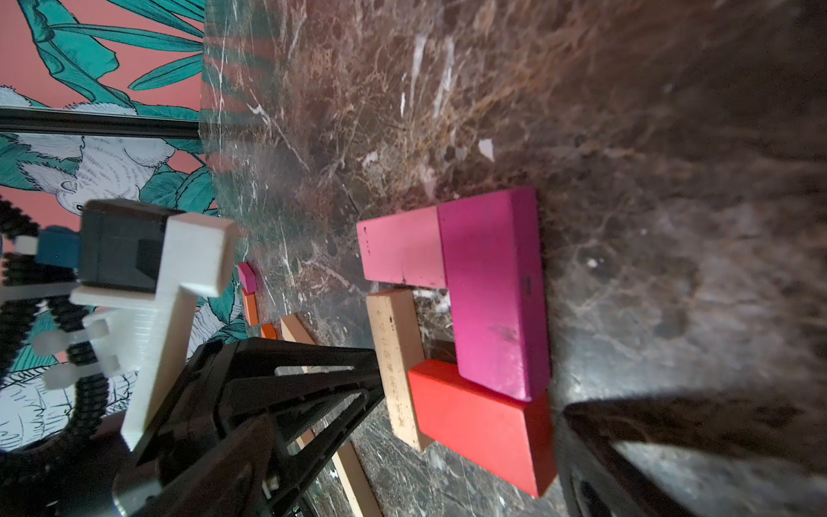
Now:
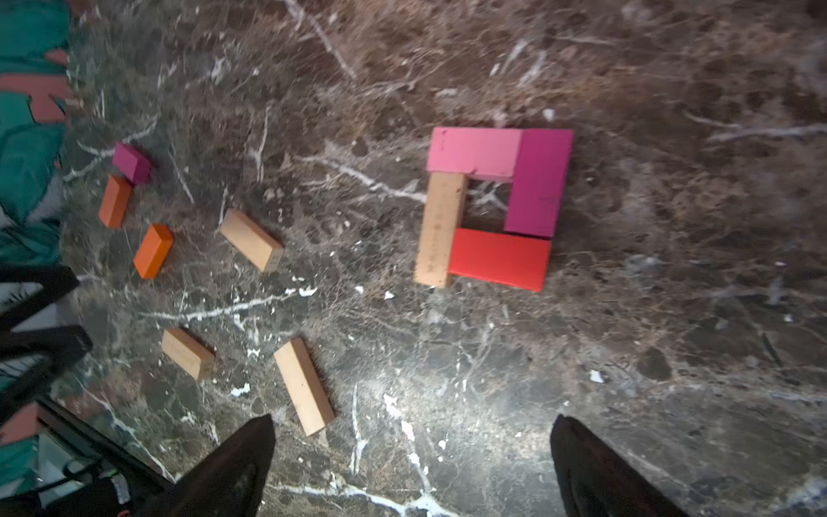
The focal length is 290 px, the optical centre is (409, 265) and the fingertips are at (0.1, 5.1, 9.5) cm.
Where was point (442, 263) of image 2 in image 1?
[408, 417]
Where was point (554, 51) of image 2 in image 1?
[465, 28]
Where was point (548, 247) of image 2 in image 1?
[523, 419]
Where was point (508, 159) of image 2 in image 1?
[435, 260]
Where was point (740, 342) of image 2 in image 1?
out of view
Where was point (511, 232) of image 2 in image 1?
[470, 384]
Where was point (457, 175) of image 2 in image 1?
[385, 299]
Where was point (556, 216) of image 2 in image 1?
[521, 361]
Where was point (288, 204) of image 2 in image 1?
[311, 307]
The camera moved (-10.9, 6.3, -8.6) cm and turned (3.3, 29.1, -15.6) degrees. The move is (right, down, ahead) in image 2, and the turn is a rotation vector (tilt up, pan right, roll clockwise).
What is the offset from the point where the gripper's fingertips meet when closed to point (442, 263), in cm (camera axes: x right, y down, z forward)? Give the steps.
In image 1: (408, 417)
Lens distortion: small
Corrected for the turn = (408, 417) rotated by (-3.3, -29.1, 15.6) degrees = (187, 441)
Parallax in x = 187 - 442 = -255 px
Pixels from centre = 187 - 409 = -222 px
Depth = (focal length × move right - pixels from centre × move ahead) / parallax = (290 × (-10.9) - (-222) × (-8.6)) / (-255) = (-3161 - 1909.2) / (-255) = -5070.2 / (-255) = 19.9 cm
Right of the camera = (x - centre x) × depth / focal length = (442 - 409) × 19.9 / 290 = 2.3 cm
Down from the camera = (y - centre y) × depth / focal length = (263 - 265) × 19.9 / 290 = -0.1 cm
From the fingertips = (right, down, depth) - fingertips = (2.3, -0.1, 19.9) - (0.1, 5.1, 9.5) = (2.2, -5.2, 10.4) cm
Between the fingers? no
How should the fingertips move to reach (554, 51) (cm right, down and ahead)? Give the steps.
In image 1: (465, 28)
Lens distortion: small
Corrected for the turn = (465, 28) rotated by (-3.3, -29.1, 15.6) degrees = (374, 61)
Parallax in x = 374 - 554 = -180 px
Pixels from centre = 374 - 409 = -35 px
Depth = (focal length × move right - pixels from centre × move ahead) / parallax = (290 × (-10.9) - (-35) × (-8.6)) / (-180) = (-3161 - 301) / (-180) = -3462 / (-180) = 19.2 cm
Right of the camera ≈ 9.7 cm
Down from the camera ≈ -13.2 cm
From the fingertips = (right, down, depth) - fingertips = (9.7, -13.2, 19.2) - (0.1, 5.1, 9.5) = (9.6, -18.3, 9.7) cm
Between the fingers? no
